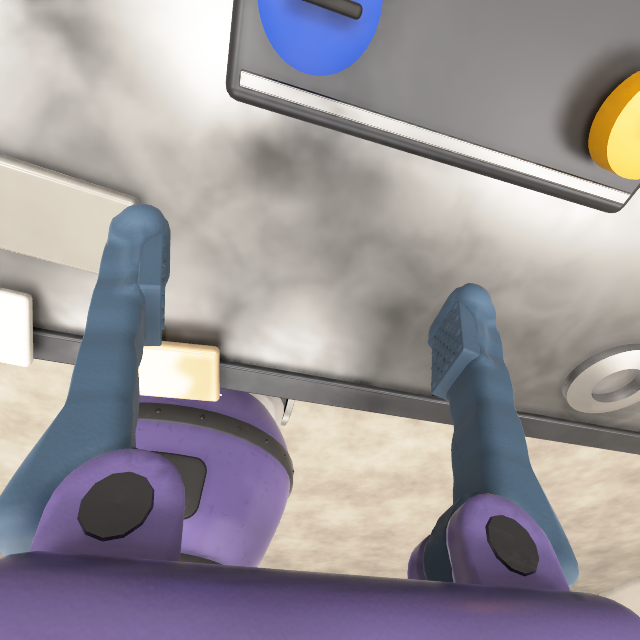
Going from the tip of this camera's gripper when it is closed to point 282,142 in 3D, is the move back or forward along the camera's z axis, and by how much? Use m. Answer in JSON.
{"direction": "forward", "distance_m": 0.083}

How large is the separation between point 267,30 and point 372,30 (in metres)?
0.045

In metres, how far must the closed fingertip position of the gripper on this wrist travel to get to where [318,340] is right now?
0.184

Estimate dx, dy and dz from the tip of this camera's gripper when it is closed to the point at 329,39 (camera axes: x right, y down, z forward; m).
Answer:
(0.006, -0.104, 0.018)

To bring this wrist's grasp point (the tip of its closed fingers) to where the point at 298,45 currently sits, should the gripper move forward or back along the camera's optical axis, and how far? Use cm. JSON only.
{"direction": "forward", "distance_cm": 2.0}

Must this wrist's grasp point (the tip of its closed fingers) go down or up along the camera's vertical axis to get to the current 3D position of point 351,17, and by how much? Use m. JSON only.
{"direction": "up", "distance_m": 0.105}

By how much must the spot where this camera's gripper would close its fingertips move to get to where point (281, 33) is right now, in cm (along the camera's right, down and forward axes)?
(-1.4, -10.7, 1.8)

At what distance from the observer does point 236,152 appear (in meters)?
0.221

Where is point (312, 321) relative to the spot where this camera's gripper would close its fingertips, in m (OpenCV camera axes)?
(-0.004, 0.017, 0.168)

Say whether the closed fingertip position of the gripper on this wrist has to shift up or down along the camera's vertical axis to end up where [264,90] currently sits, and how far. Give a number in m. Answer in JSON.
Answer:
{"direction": "up", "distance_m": 0.103}

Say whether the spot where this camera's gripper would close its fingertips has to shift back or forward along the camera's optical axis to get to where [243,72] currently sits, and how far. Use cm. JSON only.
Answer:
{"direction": "forward", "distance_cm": 4.7}

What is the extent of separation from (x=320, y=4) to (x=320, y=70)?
0.025 meters

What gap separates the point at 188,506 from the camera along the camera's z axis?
47.5 cm

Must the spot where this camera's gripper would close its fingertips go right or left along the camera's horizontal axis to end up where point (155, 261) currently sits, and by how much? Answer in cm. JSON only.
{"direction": "left", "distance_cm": 4.3}

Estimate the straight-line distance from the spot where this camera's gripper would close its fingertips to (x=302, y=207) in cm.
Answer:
12.4

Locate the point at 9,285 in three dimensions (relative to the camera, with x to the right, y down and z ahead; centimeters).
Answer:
(-23.7, -2.6, 27.5)

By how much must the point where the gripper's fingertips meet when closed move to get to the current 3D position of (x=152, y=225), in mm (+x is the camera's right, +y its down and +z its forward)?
(-48, -13, -27)

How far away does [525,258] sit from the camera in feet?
0.887

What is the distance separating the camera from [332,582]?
0.138ft
